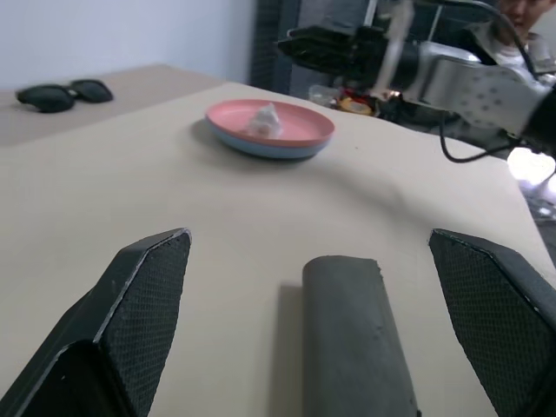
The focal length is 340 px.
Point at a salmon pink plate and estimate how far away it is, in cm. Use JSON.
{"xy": [306, 129], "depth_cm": 55.3}
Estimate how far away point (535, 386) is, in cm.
6.0
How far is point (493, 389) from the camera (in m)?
0.07
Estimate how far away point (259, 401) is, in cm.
18.7
